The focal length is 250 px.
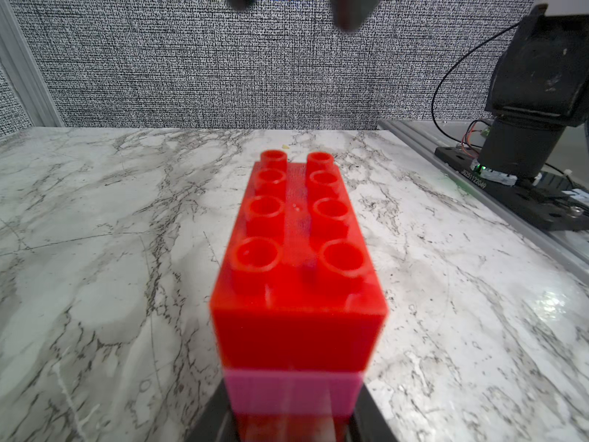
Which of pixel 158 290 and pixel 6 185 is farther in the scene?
pixel 6 185

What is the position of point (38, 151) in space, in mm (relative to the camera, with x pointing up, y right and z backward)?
(78, -308, -288)

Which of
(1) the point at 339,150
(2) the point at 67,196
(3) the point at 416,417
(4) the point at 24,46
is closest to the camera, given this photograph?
(3) the point at 416,417

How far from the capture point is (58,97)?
0.485 m

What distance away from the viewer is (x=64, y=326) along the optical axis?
0.406ft

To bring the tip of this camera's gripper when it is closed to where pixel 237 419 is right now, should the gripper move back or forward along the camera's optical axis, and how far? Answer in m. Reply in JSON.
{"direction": "back", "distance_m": 0.028}

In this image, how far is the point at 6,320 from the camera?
0.124 metres

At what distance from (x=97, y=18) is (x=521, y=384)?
69.3cm

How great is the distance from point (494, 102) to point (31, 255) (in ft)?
1.453

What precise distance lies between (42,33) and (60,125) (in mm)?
151

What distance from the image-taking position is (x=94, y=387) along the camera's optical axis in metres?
0.102

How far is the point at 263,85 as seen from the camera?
514 millimetres

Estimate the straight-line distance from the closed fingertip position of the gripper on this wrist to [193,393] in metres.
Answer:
0.043

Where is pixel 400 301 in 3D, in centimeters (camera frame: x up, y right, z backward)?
(-4.6, 6.5, -15.3)

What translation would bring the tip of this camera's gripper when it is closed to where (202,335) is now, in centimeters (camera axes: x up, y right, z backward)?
(-0.3, -4.4, -3.0)

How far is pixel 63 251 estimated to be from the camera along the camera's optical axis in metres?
0.165

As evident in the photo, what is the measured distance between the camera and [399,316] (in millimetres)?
144

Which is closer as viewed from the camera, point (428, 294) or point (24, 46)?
point (428, 294)

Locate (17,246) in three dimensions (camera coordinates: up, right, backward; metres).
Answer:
(-0.017, -0.194, -0.166)

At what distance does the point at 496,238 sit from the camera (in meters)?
0.212

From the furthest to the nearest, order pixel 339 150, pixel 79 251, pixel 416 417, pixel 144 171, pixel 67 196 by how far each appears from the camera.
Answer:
pixel 339 150
pixel 144 171
pixel 67 196
pixel 79 251
pixel 416 417

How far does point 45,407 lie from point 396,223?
23.7 cm

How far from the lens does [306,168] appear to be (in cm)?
9.1

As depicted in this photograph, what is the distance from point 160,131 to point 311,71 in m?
0.321

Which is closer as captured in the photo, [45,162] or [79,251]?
[79,251]

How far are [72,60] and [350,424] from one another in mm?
678

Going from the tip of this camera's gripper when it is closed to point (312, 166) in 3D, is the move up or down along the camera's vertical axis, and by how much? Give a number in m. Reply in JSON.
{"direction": "up", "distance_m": 0.070}
